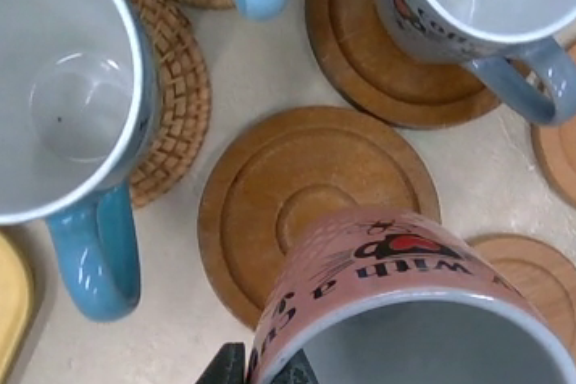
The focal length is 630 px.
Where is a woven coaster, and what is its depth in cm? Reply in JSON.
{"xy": [175, 84], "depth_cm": 27.5}
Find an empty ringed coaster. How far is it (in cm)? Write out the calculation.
Position in the image: (291, 189)
Edge pixels: (202, 253), (402, 140)
Size in pixels = √((402 - 202)² + (253 - 140)²) = 230 px
True size ≈ 10.2 cm
Distance from the camera = focal length · true size / size in pixels = 630 · 10.2 / 230 = 27.9 cm
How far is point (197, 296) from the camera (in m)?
0.290
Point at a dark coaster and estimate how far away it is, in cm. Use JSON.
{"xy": [363, 36], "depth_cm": 27.6}
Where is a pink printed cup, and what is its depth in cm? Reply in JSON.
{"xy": [420, 342], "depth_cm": 17.7}
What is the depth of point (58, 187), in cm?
22.4
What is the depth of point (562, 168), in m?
0.290
